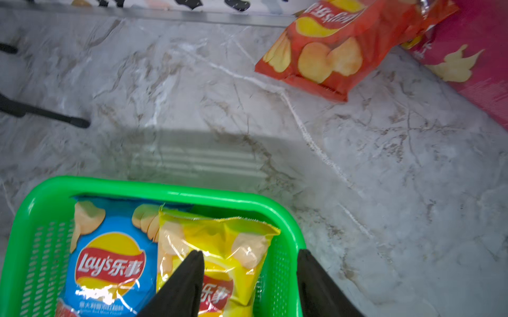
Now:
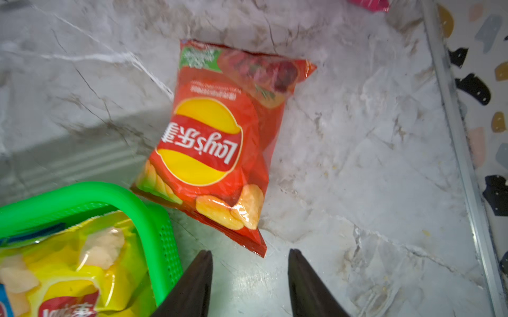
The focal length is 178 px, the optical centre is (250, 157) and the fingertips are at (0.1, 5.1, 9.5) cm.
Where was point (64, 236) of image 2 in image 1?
[212, 223]
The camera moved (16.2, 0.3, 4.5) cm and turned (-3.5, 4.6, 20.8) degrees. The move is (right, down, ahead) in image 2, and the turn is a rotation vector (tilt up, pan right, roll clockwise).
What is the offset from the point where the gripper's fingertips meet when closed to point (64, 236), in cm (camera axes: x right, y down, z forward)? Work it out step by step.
In image 1: (212, 223)
Lens distortion: small
With the camera's turn undone = (212, 223) rotated by (3.5, -4.6, -20.8) degrees = (222, 224)
Shift in x = 222 - 64 = 158 px
Pixels from centre = 222 - 250 = -28 px
Depth = (focal length × move right - pixels from centre × move ahead) / shift = (178 × 16.2 - (-28) × 4.5) / 158 = (2883.6 - (-126)) / 158 = 3009.6 / 158 = 19.0 cm
Right of the camera ≈ -19.9 cm
Down from the camera ≈ 7.9 cm
From the fingertips = (right, down, depth) - fingertips = (-19.9, 7.9, 19.0) - (0.1, 5.1, 9.5) = (-20.0, 2.8, 9.5) cm
Between the fingers? no
